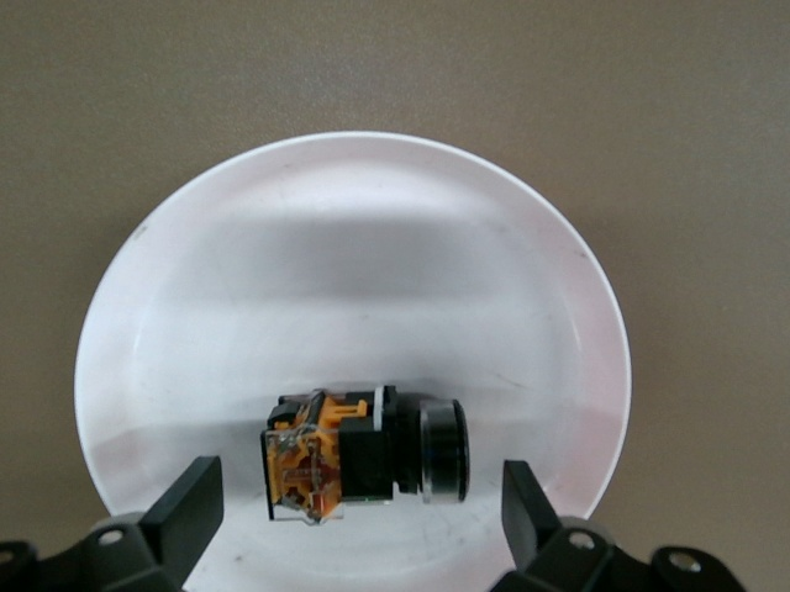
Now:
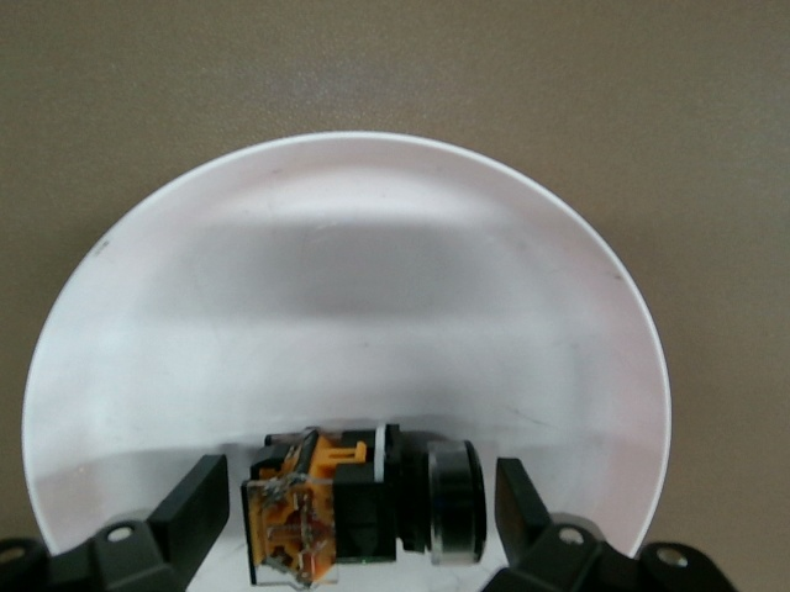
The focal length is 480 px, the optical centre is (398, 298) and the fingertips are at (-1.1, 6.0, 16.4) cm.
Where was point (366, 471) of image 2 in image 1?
[367, 423]
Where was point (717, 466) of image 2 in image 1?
[675, 426]
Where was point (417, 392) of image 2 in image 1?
[411, 358]
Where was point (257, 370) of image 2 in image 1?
[271, 339]
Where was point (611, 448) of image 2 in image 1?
[580, 407]
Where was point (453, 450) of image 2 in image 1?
[442, 407]
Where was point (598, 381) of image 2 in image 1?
[569, 349]
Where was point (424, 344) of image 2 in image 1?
[416, 316]
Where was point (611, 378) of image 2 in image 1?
[580, 346]
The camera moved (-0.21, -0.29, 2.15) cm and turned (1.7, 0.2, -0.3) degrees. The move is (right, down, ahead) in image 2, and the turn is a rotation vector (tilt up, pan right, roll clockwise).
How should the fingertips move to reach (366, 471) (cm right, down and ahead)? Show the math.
Same point in image 1: (367, 423)
Lens distortion: small
With the camera's turn undone = (367, 423) rotated by (-1.7, -0.2, 0.3) degrees = (364, 438)
Shift in y = 438 - 471 = -33 px
Pixels from centre = 438 - 298 = 140 px
Depth = (focal length * move down - pixels from centre * move ahead) / shift = (480 * (-0.29) - 140 * 2.15) / (-33) = (-139.2 - 301) / (-33) = -440.2 / (-33) = 13.3 cm
Right of the camera = (x - centre x) * depth / focal length = (366 - 398) * 13.3 / 480 = -0.9 cm
Down from the camera = (y - centre y) * depth / focal length = (471 - 298) * 13.3 / 480 = 4.8 cm
From the fingertips = (right, down, depth) - fingertips = (-0.9, 4.8, 13.3) - (-1.1, 6.0, 16.4) = (0.2, -1.2, -3.1) cm
Between the fingers? maybe
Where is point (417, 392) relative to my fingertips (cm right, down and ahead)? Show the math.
Same point in image 1: (411, 358)
Lens distortion: small
With the camera's turn undone = (411, 358) rotated by (-1.7, -0.2, 0.3) degrees = (409, 373)
Shift in y = 373 - 392 = -19 px
Pixels from centre = 373 - 298 = 75 px
Depth = (focal length * move down - pixels from centre * move ahead) / shift = (480 * (-0.29) - 75 * 2.15) / (-19) = (-139.2 - 161.25) / (-19) = -300.45 / (-19) = 15.8 cm
Right of the camera = (x - centre x) * depth / focal length = (417 - 398) * 15.8 / 480 = 0.6 cm
Down from the camera = (y - centre y) * depth / focal length = (392 - 298) * 15.8 / 480 = 3.1 cm
From the fingertips = (right, down, depth) - fingertips = (0.6, 3.1, 15.8) - (-1.1, 6.0, 16.4) = (1.7, -2.9, -0.6) cm
Between the fingers? no
